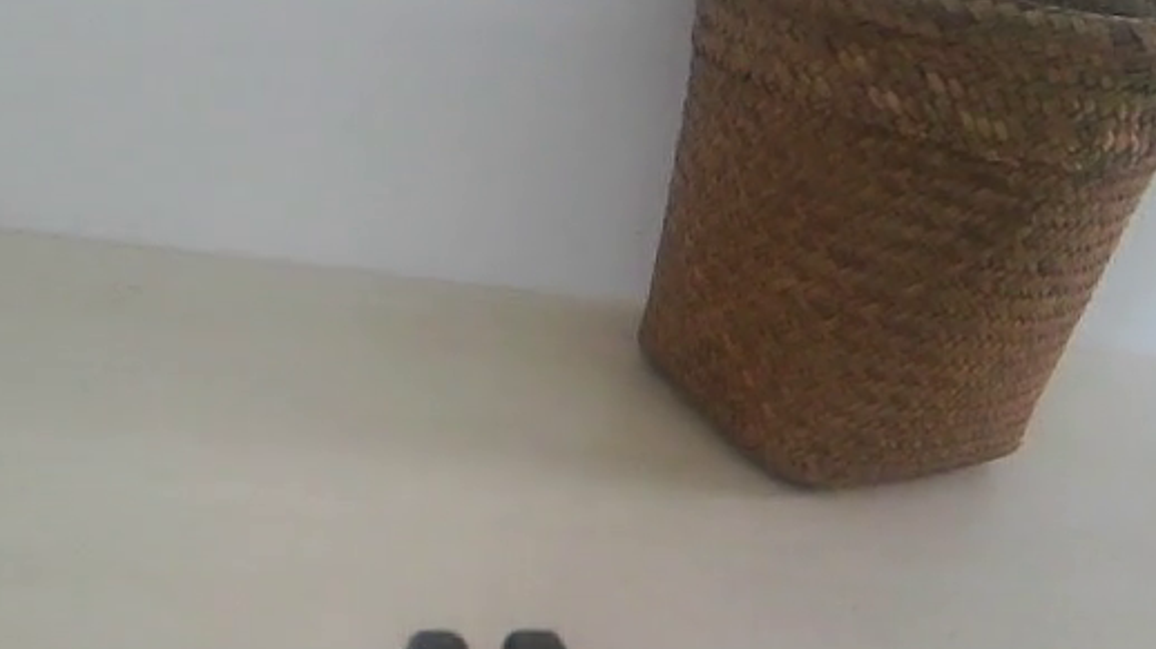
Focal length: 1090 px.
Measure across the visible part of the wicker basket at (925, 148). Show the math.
True size ≈ 19.7 cm
Edge pixels: (674, 181), (1113, 251)
Size in pixels = √((1113 − 674)² + (251 − 181)²) = 445 px
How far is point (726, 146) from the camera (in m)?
0.50
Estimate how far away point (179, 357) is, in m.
0.54
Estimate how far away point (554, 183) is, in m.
0.64
